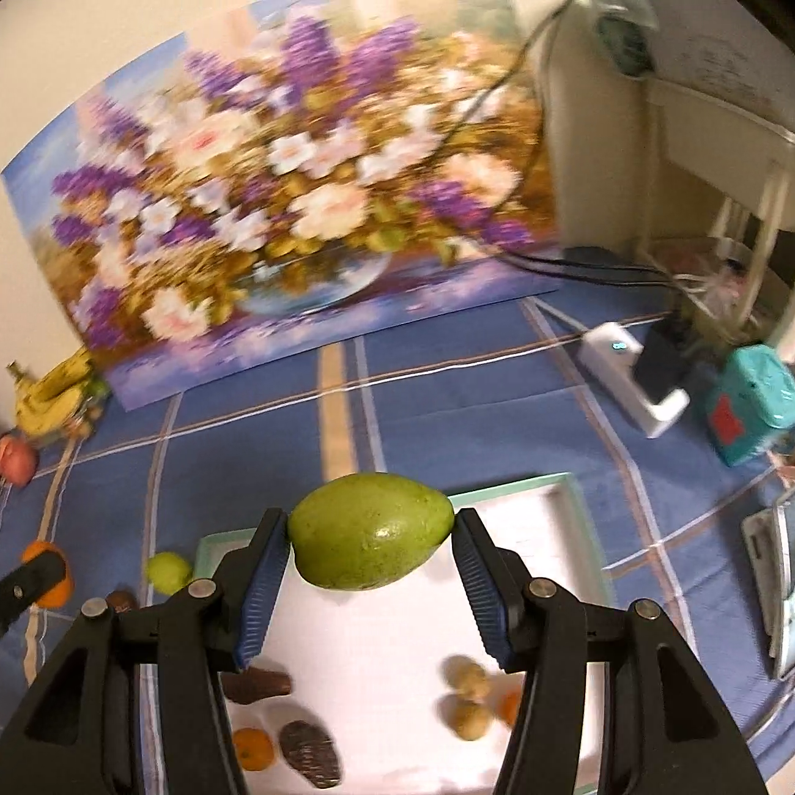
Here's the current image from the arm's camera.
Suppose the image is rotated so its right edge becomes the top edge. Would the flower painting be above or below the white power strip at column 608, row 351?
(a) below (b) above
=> a
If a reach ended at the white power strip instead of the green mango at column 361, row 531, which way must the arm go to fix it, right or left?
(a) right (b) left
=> b
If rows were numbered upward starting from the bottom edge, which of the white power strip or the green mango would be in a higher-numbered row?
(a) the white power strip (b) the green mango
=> a
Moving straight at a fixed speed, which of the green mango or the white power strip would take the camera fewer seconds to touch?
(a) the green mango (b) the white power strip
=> a
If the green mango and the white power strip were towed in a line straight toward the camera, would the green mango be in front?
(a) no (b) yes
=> b
